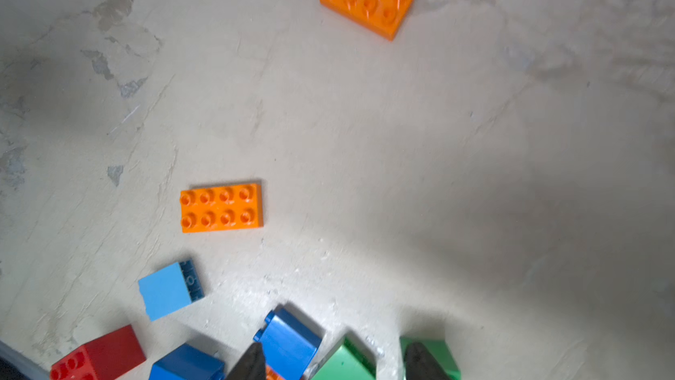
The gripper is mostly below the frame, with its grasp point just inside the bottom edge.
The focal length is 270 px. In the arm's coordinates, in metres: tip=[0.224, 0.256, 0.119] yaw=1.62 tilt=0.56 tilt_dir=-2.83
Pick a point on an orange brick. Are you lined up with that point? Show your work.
Orange brick: pixel (221, 208)
Going straight down, the gripper lands at: (361, 293)
Offset right in the picture ≈ -0.107 m
Offset up in the picture ≈ 0.057 m
Picture right, in the arm's axes = (cos(yaw), sin(yaw)) = (cos(1.62), sin(1.62)) = (-0.049, 0.999)
Picture up, in the arm's axes = (-sin(yaw), cos(yaw)) = (-0.999, -0.049)
Move = offset right × picture right + offset up × picture up = -0.107 × (-0.049, 0.999) + 0.057 × (-0.999, -0.049) = (-0.052, -0.110) m
Goal = tip + move = (0.224, 0.256) + (-0.052, -0.110) = (0.172, 0.146) m
Distance to move = √((-0.052)² + (-0.110)²) = 0.122 m
Lined up (within 0.02 m)? 0.122 ≥ 0.02, so no
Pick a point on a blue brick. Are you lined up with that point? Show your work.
Blue brick: pixel (188, 374)
Going straight down, the gripper lands at: (361, 293)
Offset right in the picture ≈ -0.120 m
Offset up in the picture ≈ -0.052 m
Picture right, in the arm's axes = (cos(yaw), sin(yaw)) = (cos(1.62), sin(1.62)) = (-0.049, 0.999)
Picture up, in the arm's axes = (-sin(yaw), cos(yaw)) = (-0.999, -0.049)
Move = offset right × picture right + offset up × picture up = -0.120 × (-0.049, 0.999) + (-0.052) × (-0.999, -0.049) = (0.058, -0.117) m
Goal = tip + move = (0.224, 0.256) + (0.058, -0.117) = (0.282, 0.139) m
Distance to move = √(0.058² + (-0.117)²) = 0.131 m
Lined up (within 0.02 m)? 0.131 ≥ 0.02, so no
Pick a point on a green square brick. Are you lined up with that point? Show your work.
Green square brick: pixel (345, 377)
Going straight down, the gripper lands at: (361, 293)
Offset right in the picture ≈ -0.009 m
Offset up in the picture ≈ -0.050 m
Picture right, in the arm's axes = (cos(yaw), sin(yaw)) = (cos(1.62), sin(1.62)) = (-0.049, 0.999)
Picture up, in the arm's axes = (-sin(yaw), cos(yaw)) = (-0.999, -0.049)
Move = offset right × picture right + offset up × picture up = -0.009 × (-0.049, 0.999) + (-0.050) × (-0.999, -0.049) = (0.050, -0.007) m
Goal = tip + move = (0.224, 0.256) + (0.050, -0.007) = (0.274, 0.249) m
Distance to move = √(0.050² + (-0.007)²) = 0.050 m
Lined up (within 0.02 m)? 0.050 ≥ 0.02, so no
